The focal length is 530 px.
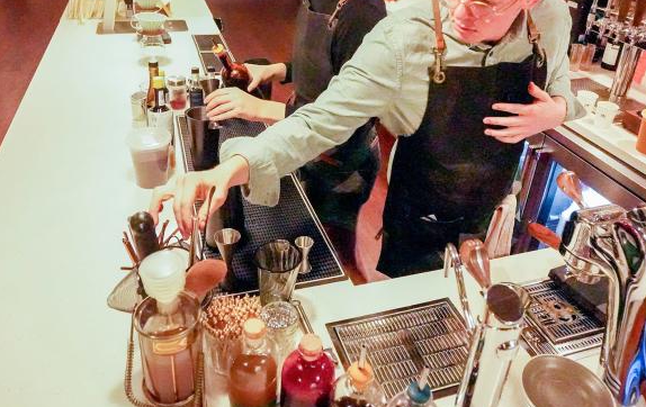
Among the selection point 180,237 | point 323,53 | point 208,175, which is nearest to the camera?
point 208,175

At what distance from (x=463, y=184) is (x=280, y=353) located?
721mm

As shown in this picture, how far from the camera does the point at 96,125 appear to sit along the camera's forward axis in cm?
198

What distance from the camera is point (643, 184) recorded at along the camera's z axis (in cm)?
204

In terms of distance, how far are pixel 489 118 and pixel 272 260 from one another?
0.63 m

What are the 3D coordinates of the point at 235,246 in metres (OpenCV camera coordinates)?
(-0.22, 0.10, 1.35)

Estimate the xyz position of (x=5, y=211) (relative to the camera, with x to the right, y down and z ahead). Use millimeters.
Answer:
(-876, 18, 1494)

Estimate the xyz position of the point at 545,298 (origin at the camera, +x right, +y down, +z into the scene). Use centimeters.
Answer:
(54, 22, 128)

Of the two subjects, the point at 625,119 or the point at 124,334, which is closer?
the point at 124,334

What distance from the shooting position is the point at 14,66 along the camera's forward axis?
5.25m

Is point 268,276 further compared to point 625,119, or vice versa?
point 625,119

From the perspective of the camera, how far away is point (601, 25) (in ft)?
9.30

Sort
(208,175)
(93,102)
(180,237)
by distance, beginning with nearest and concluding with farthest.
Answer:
(208,175)
(180,237)
(93,102)

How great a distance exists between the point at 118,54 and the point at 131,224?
194 cm

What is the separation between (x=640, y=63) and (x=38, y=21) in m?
6.87

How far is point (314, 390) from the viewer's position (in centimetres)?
91

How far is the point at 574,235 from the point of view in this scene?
3.38 feet

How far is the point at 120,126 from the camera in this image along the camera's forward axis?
1981 mm

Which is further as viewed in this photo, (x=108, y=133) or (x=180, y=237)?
(x=108, y=133)

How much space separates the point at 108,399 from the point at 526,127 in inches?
44.4

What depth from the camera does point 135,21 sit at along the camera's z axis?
2.88 m

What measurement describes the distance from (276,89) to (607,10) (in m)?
2.98

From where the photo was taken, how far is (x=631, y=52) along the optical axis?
239 centimetres
